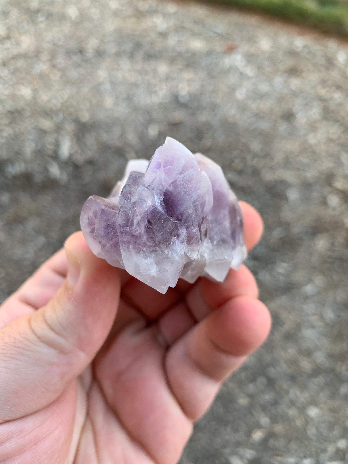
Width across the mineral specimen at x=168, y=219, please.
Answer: 5.3 cm
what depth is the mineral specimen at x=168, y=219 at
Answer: 18.3 cm
